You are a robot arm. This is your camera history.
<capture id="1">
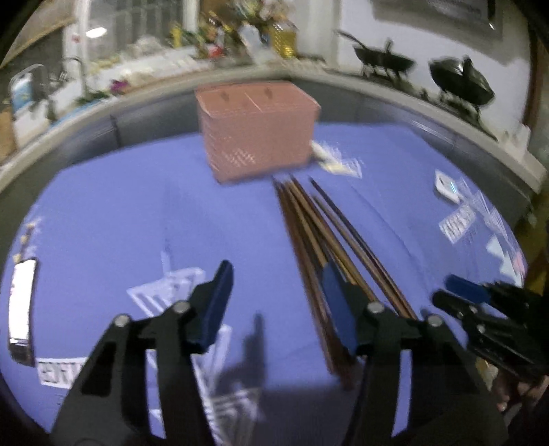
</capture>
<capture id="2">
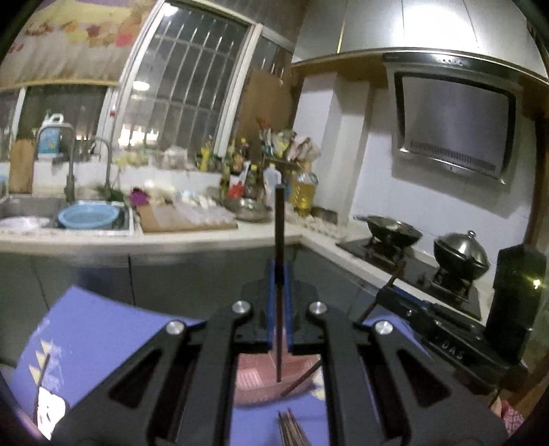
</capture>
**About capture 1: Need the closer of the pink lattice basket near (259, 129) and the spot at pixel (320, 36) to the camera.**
the pink lattice basket near (259, 129)

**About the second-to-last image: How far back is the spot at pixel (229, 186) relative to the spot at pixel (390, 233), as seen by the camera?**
0.043 metres

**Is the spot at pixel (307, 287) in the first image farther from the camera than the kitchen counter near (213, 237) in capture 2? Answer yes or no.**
no

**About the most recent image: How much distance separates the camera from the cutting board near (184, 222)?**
0.732 metres

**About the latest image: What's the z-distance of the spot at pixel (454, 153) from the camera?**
0.736 metres

